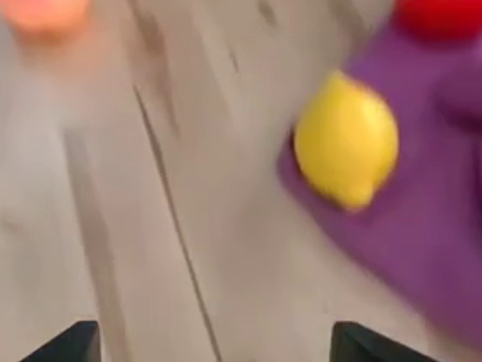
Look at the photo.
Poking the yellow lemon so it moves toward the image's vertical centre line: left or right side?
right

Is the left half of the image free of the yellow lemon?
yes

